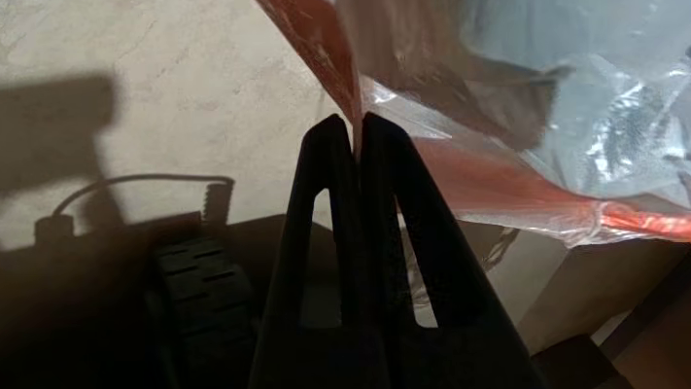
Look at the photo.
1. the surface at <627, 369> further than 340cm from cam
no
2. in the picture how much farther away the surface at <110, 307> is than the surface at <17, 7>
In cm, please.
about 23.3cm
3. How much is the distance from the surface at <17, 7> to the surface at <39, 123> (cm)?
about 8.3cm
4. Hey, which is nearer the camera, the surface at <549, 314> or the surface at <297, 75>?
the surface at <297, 75>
5. Quick one: the surface at <556, 252> nearer the lens than the surface at <39, 123>?
no
6. How much is the distance from the surface at <556, 252> to the surface at <110, 307> (cm)?
about 64.9cm
7. Distance of the surface at <297, 75> relative to the surface at <549, 314> (cm)?
about 84.4cm
